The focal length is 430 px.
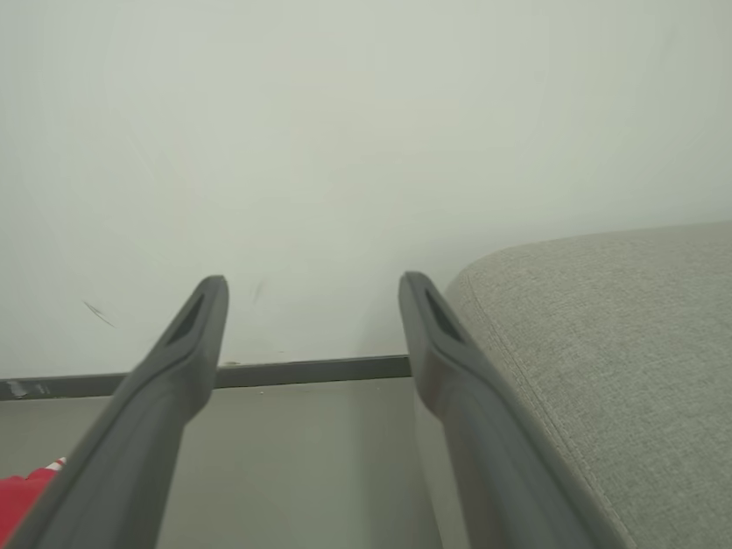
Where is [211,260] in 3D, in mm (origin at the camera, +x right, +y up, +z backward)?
(-241, 23, -655)

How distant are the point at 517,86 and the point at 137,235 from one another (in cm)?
54.9

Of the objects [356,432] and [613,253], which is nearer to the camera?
[613,253]

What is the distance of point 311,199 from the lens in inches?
24.57

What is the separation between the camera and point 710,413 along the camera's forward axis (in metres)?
0.251

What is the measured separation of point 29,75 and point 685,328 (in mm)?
722

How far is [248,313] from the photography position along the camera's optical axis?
712 mm

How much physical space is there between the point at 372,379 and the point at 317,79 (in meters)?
0.513

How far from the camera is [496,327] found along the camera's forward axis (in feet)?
1.199

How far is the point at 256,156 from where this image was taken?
585 millimetres

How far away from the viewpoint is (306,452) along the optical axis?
667 mm

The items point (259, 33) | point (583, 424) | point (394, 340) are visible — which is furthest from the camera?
point (394, 340)

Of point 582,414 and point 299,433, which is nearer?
point 582,414

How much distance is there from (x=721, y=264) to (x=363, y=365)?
530 millimetres

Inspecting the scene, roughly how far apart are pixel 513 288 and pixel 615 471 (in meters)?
0.174

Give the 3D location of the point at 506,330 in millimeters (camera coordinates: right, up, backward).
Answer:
(107, -44, -357)

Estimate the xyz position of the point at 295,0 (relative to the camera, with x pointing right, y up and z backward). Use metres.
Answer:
(-0.080, 0.309, -0.503)

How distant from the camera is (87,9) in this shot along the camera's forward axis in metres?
0.482

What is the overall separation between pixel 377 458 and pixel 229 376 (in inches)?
11.98

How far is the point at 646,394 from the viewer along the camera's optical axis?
0.270 meters

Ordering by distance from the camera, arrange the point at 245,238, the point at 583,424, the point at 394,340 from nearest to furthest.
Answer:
the point at 583,424 → the point at 245,238 → the point at 394,340

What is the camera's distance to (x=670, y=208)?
2.223 feet

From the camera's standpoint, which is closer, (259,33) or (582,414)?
(582,414)
